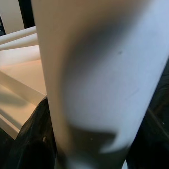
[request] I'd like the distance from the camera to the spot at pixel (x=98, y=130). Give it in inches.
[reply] 2in
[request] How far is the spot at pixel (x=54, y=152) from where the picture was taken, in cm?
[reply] 7cm
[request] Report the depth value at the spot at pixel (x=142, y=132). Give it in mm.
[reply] 61mm
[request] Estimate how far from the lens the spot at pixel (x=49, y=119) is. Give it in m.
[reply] 0.06m
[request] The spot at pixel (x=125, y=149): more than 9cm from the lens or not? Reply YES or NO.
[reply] NO
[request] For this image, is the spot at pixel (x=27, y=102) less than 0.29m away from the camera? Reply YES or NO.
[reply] YES
